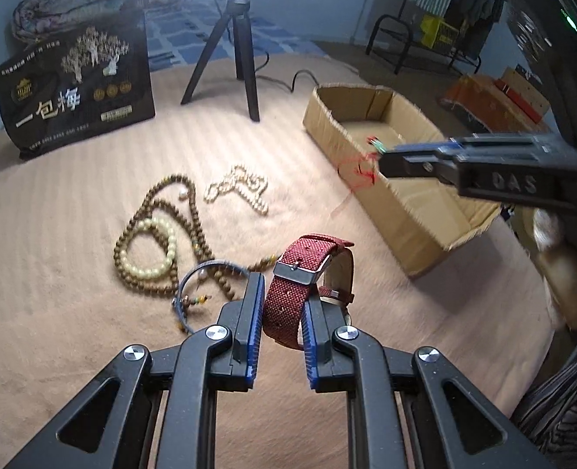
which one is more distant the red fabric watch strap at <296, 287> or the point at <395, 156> the point at <395, 156>
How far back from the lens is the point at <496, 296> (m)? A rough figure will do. 0.27m
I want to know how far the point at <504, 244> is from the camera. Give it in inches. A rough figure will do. 13in
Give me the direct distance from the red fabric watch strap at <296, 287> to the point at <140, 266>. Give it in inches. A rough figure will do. 7in
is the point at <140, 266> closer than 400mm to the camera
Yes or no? yes
